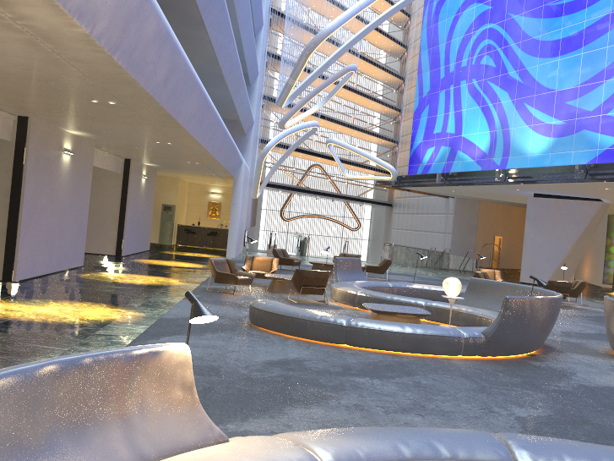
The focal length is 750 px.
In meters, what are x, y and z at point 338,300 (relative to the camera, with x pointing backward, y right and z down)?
(-17.18, 0.72, 1.61)

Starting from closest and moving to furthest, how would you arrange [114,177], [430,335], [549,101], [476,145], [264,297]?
[430,335]
[264,297]
[114,177]
[549,101]
[476,145]

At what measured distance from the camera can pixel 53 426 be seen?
372cm

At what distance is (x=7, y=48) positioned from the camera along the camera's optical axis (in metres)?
8.63

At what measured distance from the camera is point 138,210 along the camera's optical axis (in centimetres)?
2841

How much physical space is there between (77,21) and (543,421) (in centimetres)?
603

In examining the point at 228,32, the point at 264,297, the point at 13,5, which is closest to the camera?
the point at 13,5

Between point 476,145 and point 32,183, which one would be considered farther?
point 476,145

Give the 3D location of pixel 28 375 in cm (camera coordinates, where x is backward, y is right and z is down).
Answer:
(-359, -132, 68)

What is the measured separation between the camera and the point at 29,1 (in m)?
6.43

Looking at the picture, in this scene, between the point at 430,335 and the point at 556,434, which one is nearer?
the point at 556,434

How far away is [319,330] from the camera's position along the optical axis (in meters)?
11.2

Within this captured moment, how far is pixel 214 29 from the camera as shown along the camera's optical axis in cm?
1798

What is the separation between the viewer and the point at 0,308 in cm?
1198

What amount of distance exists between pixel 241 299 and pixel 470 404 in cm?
877

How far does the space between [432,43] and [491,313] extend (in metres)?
29.0

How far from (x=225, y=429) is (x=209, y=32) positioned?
42.9ft

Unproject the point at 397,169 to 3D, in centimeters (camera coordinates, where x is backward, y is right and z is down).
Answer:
(-6042, 733, -493)

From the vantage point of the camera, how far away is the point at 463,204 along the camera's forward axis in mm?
46642

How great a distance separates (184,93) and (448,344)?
6314mm

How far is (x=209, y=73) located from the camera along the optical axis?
87.0ft

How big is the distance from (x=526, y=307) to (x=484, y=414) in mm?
4024

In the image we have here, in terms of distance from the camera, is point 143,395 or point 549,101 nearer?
point 143,395
